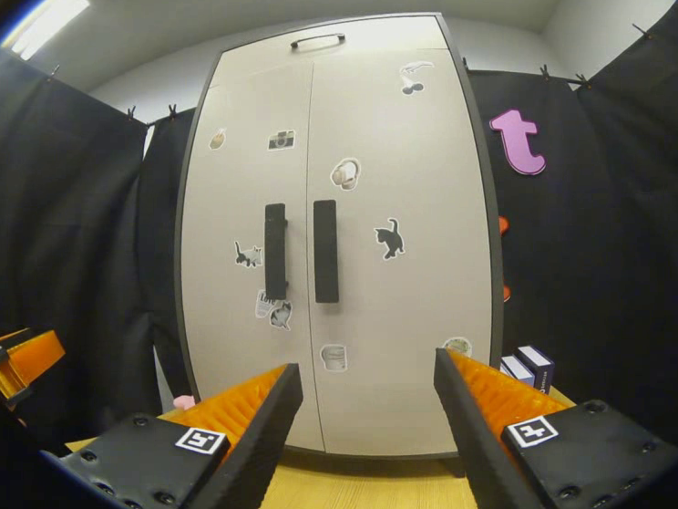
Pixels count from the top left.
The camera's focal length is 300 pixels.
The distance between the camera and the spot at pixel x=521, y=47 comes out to 119 cm.
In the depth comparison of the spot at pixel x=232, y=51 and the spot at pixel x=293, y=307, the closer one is the spot at pixel x=293, y=307.
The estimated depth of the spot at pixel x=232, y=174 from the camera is 51 cm.
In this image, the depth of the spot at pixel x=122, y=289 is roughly 121 cm.
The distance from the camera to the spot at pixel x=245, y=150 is 51 cm.
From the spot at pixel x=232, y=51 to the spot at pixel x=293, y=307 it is 73 cm.
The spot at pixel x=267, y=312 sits 48 cm from the camera.
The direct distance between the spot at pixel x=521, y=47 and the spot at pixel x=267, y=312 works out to 229 cm.
